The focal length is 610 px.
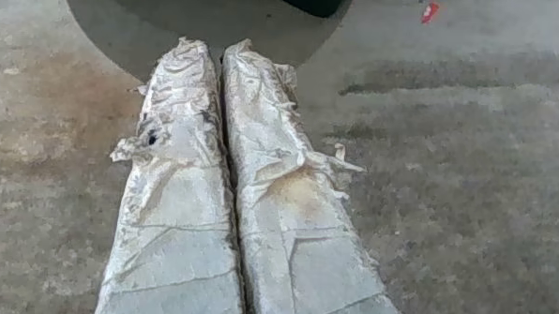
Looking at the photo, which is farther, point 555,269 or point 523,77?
point 523,77

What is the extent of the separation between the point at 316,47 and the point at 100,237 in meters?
0.51

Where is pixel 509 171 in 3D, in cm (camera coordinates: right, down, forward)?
(31.8, 1.7, 93.5)

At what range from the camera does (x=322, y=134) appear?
95.0 centimetres

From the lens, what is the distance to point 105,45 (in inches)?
41.17

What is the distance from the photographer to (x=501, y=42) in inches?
43.96

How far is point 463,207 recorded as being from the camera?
2.916 feet

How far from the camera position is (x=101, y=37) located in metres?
1.06

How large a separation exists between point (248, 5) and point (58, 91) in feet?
1.31

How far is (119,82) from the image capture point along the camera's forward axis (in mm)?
990

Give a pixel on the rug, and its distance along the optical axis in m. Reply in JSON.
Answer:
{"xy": [500, 155], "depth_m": 0.952}

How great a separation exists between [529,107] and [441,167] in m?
0.20

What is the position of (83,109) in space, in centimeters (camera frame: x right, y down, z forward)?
(-32.2, -7.7, 94.8)

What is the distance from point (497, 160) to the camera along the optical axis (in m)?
0.95

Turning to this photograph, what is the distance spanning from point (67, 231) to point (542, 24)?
2.946ft

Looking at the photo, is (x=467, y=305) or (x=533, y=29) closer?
(x=467, y=305)

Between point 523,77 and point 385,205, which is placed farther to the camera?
point 523,77

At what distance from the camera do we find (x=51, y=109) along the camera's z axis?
944mm
